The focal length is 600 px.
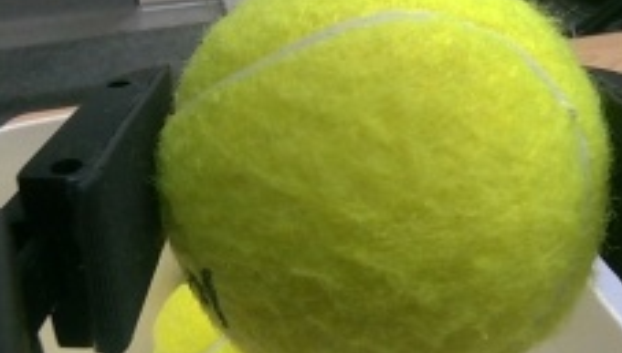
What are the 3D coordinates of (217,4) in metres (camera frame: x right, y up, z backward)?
(-0.278, 0.520, -1.778)

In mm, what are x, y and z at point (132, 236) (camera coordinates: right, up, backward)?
(-26, -9, -87)

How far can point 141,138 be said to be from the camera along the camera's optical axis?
0.300 feet

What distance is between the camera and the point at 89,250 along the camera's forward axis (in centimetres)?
7.8

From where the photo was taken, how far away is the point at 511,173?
0.235 ft

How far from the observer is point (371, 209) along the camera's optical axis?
0.235 feet

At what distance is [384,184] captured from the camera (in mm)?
71

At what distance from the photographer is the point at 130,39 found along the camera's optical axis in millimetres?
1593

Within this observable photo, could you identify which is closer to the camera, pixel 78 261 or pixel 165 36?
pixel 78 261

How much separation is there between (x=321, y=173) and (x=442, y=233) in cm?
1.6

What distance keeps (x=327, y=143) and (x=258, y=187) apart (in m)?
0.011

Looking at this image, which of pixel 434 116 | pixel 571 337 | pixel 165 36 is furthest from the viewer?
pixel 165 36

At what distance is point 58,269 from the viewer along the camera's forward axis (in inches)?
3.15

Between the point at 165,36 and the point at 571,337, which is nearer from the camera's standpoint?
the point at 571,337

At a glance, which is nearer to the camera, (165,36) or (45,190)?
(45,190)

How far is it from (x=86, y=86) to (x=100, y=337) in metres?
1.472

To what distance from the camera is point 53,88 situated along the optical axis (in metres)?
1.424

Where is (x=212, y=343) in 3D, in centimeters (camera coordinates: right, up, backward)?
(-4.1, -7.0, -25.2)

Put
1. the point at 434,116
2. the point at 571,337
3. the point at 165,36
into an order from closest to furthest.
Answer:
the point at 434,116 < the point at 571,337 < the point at 165,36

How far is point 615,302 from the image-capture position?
33.5cm

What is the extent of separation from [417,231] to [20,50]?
5.414 feet

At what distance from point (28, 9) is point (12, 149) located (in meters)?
1.564
